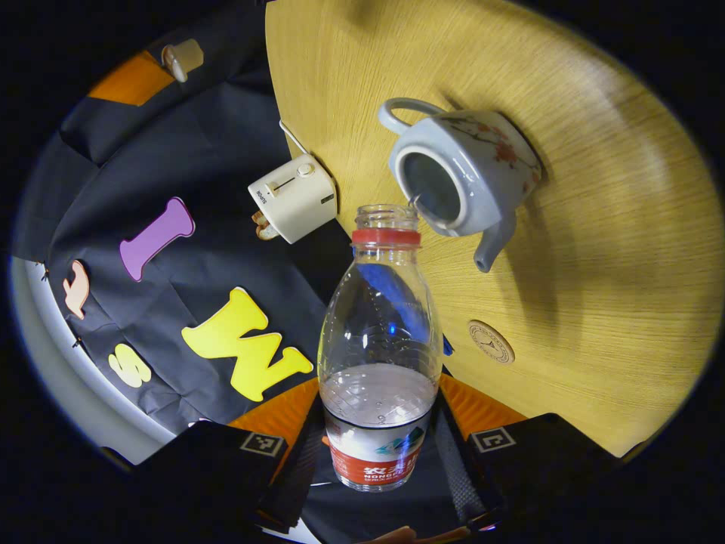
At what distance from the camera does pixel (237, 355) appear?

24.4 inches.

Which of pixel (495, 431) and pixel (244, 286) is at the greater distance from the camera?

Pixel (244, 286).

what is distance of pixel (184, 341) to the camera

23.1 inches.

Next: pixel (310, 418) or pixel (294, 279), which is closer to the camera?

Pixel (310, 418).

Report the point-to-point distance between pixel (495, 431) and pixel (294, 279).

24.0 inches.

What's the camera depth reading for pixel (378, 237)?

3.6 inches.

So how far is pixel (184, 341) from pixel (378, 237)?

32.0 inches.

